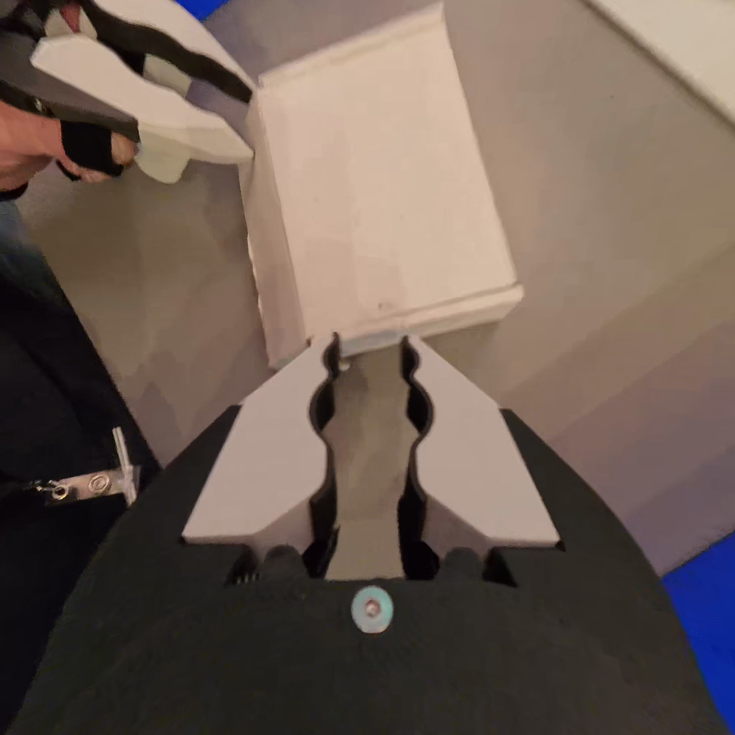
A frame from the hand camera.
sensor-to-point at (136, 141) distance (millimeters): 179
distance camera to the point at (260, 606) (millimeters): 49
d(the point at (668, 6), the point at (136, 141)) (millimeters): 312
the point at (436, 75)-to-point at (124, 407) depth gap (millimeters): 79
distance from camera to the point at (276, 226) (millimeters): 192
the point at (202, 371) depth (millimeters): 242
the point at (668, 6) distance from lens (millimeters): 205
